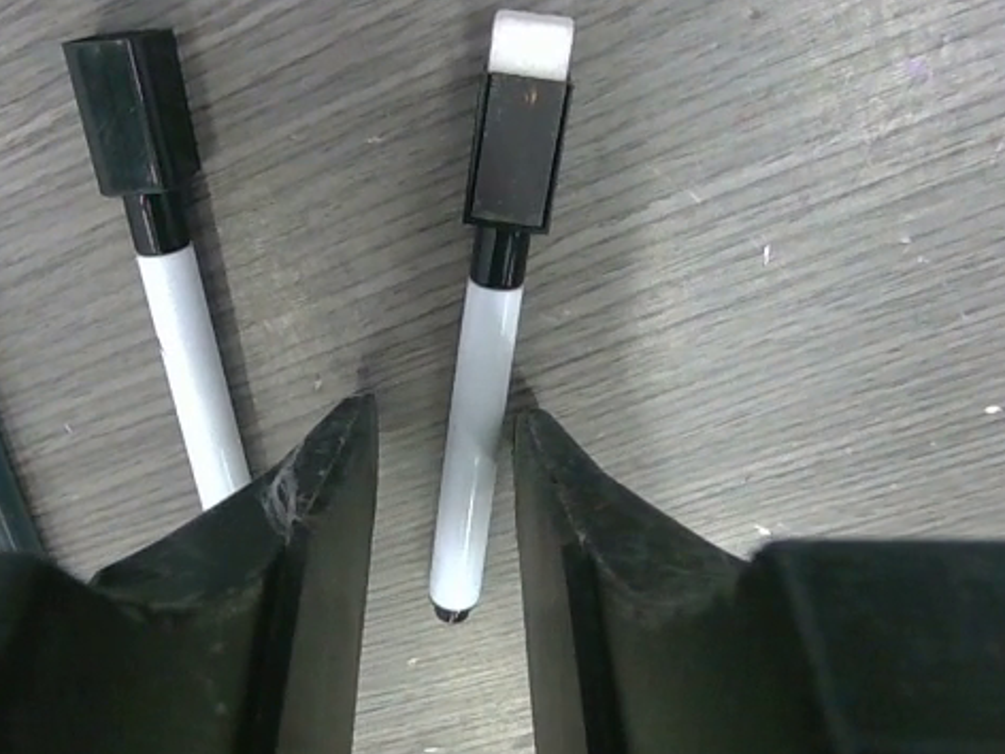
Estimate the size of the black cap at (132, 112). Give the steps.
True span ≈ 2.3 cm
Opposite edges: (117, 36), (149, 192)
Span in the image = √((149 - 117)² + (192 - 36)²) = 159 px
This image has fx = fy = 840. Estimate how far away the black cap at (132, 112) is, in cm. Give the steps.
Distance = focal length · true span / span in the image = 840 · 2.3 / 159 = 12.2 cm
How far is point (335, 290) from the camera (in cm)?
14.3
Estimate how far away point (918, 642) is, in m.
0.034
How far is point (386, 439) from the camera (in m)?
0.155
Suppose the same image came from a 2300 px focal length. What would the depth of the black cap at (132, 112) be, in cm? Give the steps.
Distance = focal length · true span / span in the image = 2300 · 2.3 / 159 = 33.3 cm
